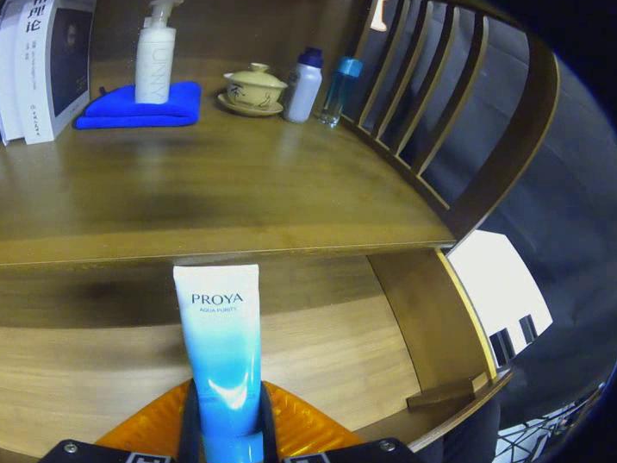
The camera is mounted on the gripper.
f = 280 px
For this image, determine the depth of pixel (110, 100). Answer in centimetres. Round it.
approximately 24cm

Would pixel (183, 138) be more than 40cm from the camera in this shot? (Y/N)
N

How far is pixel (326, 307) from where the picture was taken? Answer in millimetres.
approximately 291mm

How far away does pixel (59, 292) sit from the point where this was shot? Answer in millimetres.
approximately 183mm

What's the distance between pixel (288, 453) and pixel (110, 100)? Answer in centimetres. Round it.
approximately 39cm

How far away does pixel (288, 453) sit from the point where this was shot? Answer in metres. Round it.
approximately 0.06m

